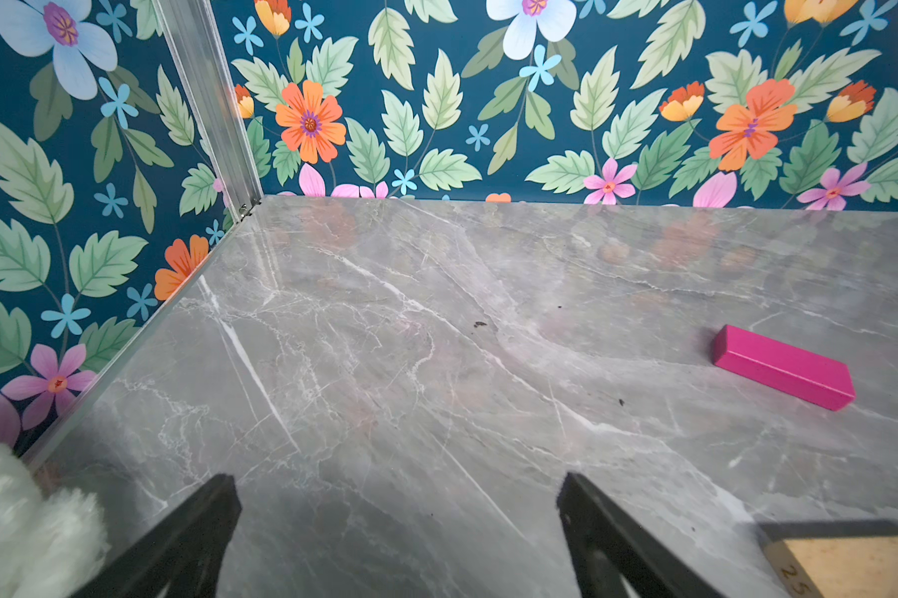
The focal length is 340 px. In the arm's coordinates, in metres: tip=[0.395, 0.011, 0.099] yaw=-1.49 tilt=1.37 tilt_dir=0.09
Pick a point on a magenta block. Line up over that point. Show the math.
Magenta block: pixel (753, 356)
Going straight down, the gripper lands at: (409, 586)
Gap right in the picture ≈ 0.225 m
Gap up in the picture ≈ 0.108 m
Picture right, in the arm's axes = (cos(yaw), sin(yaw)) = (cos(-1.49), sin(-1.49)) = (0.081, -0.997)
Picture up, in the arm's axes = (-sin(yaw), cos(yaw)) = (0.997, 0.081)
Move = gap right × picture right + gap up × picture up = 0.225 × (0.081, -0.997) + 0.108 × (0.997, 0.081) = (0.126, -0.216) m
Goal = tip + move = (0.395, 0.011) + (0.126, -0.216) = (0.521, -0.205) m
Length of the move = √(0.126² + (-0.216)²) = 0.250 m
Already lined up (within 0.02 m)? 0.250 ≥ 0.02, so no
